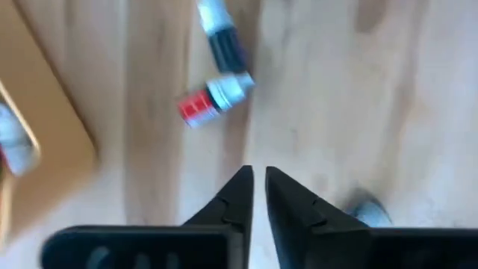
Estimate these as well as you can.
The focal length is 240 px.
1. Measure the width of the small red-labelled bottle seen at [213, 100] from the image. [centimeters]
Around 2.0 cm
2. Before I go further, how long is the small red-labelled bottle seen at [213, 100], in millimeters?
Around 47 mm
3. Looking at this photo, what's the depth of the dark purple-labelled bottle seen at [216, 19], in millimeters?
Around 134 mm
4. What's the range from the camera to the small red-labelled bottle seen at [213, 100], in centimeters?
Around 14.2 cm
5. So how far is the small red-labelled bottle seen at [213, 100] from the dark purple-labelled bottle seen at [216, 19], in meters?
Around 0.045 m
